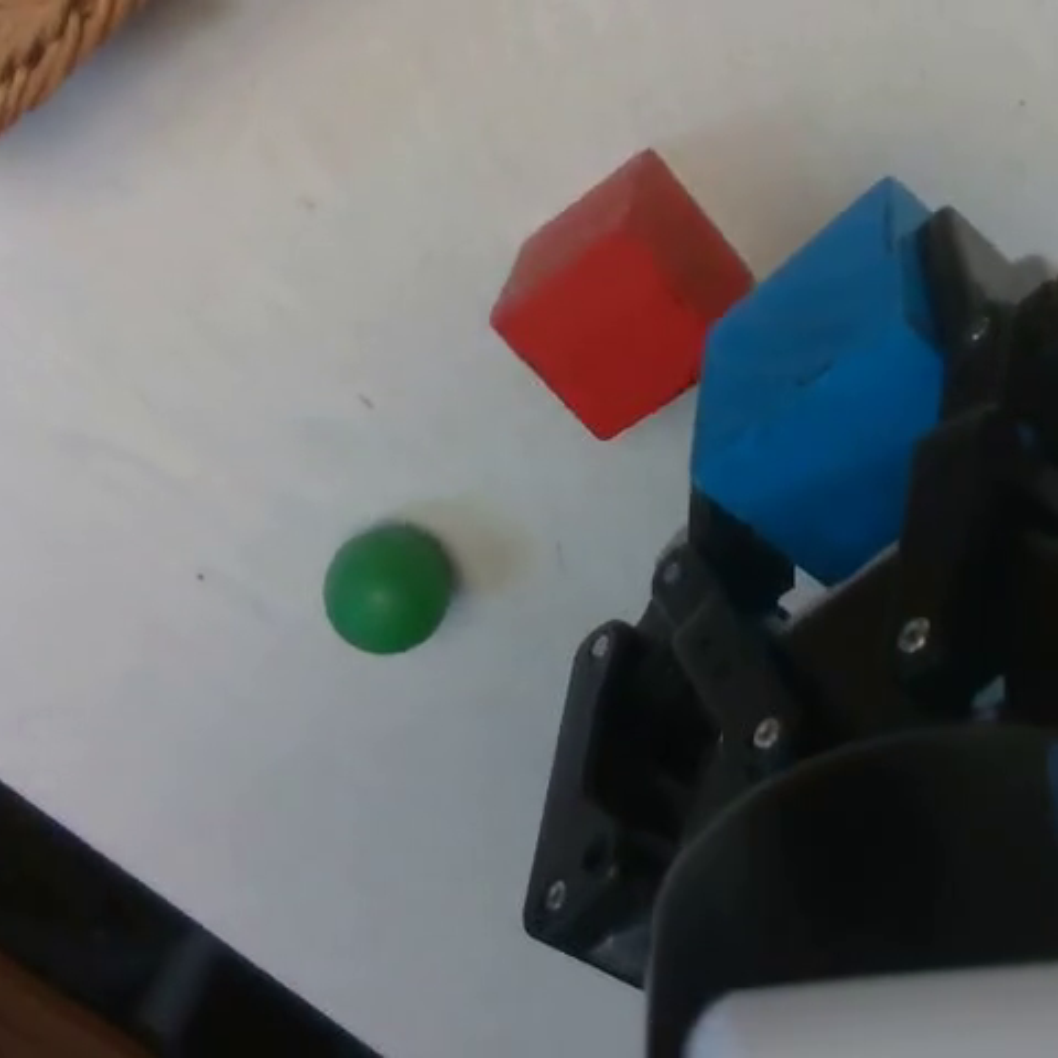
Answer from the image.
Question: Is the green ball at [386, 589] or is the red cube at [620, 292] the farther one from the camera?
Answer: green ball

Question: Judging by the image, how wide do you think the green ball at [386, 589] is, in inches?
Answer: 1.7

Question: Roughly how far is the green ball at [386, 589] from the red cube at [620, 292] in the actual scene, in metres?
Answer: 0.150

